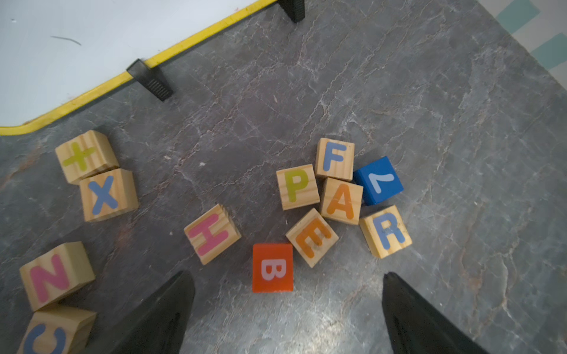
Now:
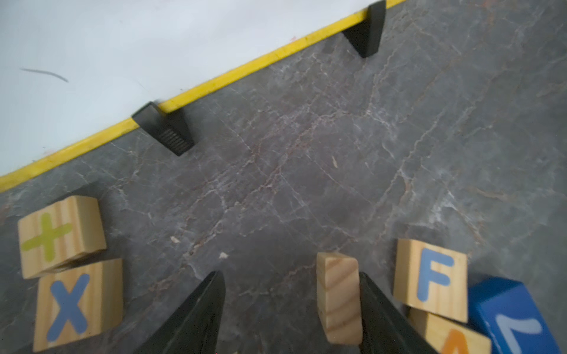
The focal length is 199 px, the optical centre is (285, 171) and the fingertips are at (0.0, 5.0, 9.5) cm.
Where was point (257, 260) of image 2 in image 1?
[225, 165]
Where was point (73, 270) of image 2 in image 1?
[101, 174]
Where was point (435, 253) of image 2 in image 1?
[335, 144]
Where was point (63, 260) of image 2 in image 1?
[93, 169]
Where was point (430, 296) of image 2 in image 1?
[331, 168]
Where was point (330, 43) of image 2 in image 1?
[269, 13]
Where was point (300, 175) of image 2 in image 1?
[251, 109]
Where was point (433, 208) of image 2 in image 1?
[342, 123]
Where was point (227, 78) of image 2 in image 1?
[191, 41]
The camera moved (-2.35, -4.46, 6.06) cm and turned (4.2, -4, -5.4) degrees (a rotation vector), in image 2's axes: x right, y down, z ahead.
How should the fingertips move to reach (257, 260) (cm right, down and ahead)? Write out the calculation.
In image 1: (225, 165)
Lens distortion: small
Without the rotation = (225, 165) rotated by (-4.2, 4, 5.4) degrees = (240, 175)
Shift in y = 175 - 260 = -85 px
Pixels from centre = 175 - 171 = 4 px
Depth = (focal length × move down - pixels from centre × move ahead) / shift = (199 × (-4.46) - 4 × 6.06) / (-85) = (-887.54 - 24.24) / (-85) = -911.78 / (-85) = 10.7 cm
Right of the camera ≈ -1.5 cm
Down from the camera ≈ 4.5 cm
Offset = (right, down, depth) - fingertips = (-1.5, 4.5, 10.7) - (0.0, 5.0, 9.5) = (-1.5, -0.5, 1.2) cm
Is that point where the fingertips would close? maybe
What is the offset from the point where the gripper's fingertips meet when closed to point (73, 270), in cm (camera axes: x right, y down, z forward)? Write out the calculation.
In image 1: (101, 174)
Lens distortion: small
Without the rotation = (101, 174) rotated by (-4.2, 4, 5.4) degrees = (125, 172)
Shift in y = 172 - 270 = -98 px
Pixels from centre = 172 - 171 = 1 px
Depth = (focal length × move down - pixels from centre × move ahead) / shift = (199 × (-4.46) - 1 × 6.06) / (-98) = (-887.54 - 6.06) / (-98) = -893.6 / (-98) = 9.1 cm
Right of the camera ≈ -9.8 cm
Down from the camera ≈ 4.3 cm
Offset = (right, down, depth) - fingertips = (-9.8, 4.3, 9.1) - (0.0, 5.0, 9.5) = (-9.8, -0.7, -0.4) cm
Is that point where the fingertips would close? no
